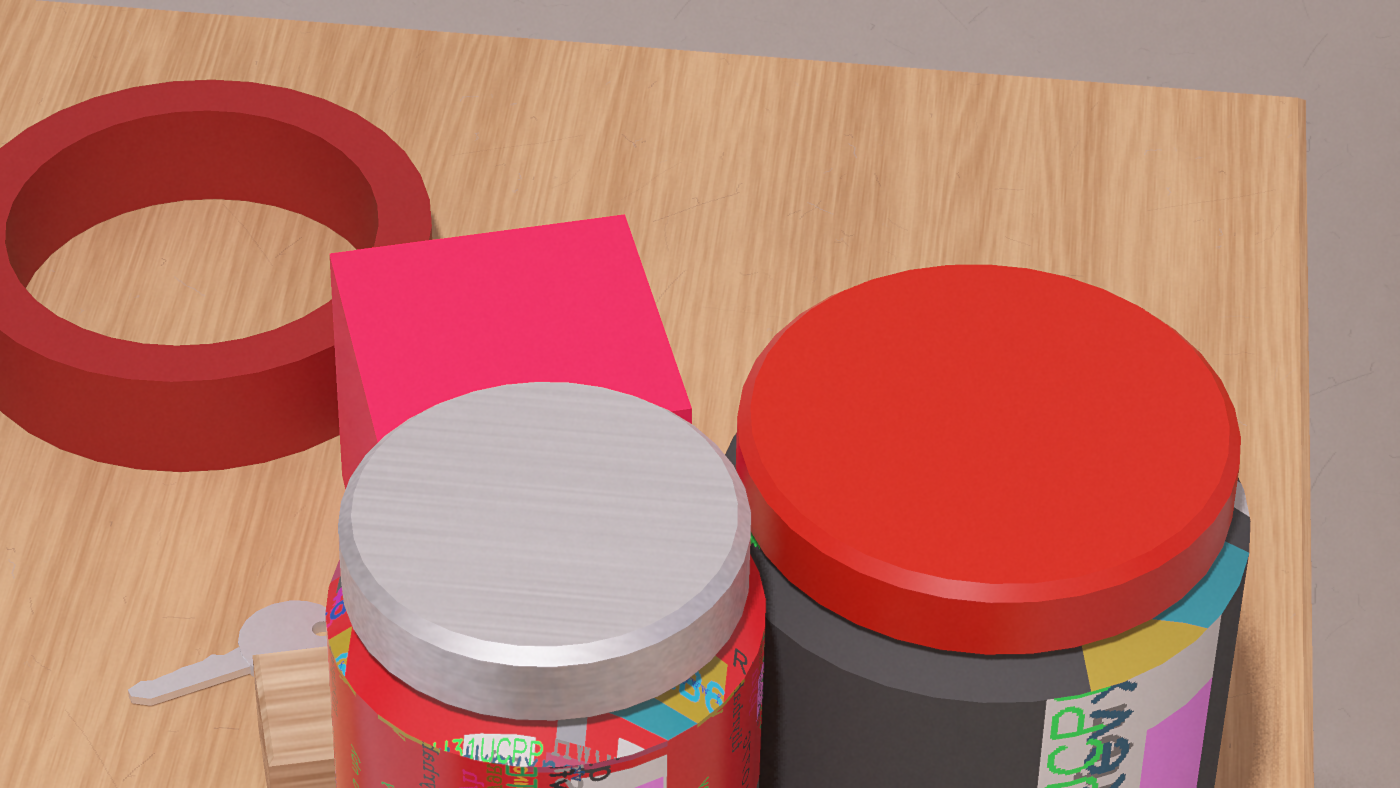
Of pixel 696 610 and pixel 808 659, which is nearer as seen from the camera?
pixel 696 610

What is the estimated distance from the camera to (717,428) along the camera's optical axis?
813mm

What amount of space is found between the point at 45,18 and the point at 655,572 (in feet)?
1.235

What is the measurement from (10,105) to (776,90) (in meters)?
0.170

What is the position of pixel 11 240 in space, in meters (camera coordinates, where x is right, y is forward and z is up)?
(-0.142, 0.826, 0.032)

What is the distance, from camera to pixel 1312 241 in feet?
7.591

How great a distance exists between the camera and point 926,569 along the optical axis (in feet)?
1.988

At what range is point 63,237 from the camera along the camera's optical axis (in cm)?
85.1

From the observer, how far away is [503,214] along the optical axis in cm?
86.3

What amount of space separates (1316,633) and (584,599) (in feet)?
5.037

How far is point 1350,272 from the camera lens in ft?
7.524

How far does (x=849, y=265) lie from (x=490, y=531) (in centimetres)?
27.5

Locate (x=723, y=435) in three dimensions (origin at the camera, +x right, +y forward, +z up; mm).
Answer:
(5, 811, -8)

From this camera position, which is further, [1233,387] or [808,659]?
[1233,387]

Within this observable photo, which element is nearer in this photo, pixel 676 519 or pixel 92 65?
pixel 676 519

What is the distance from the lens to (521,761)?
0.581 metres

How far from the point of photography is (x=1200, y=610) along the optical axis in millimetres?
626

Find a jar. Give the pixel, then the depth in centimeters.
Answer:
(991, 538), 61.1 centimeters
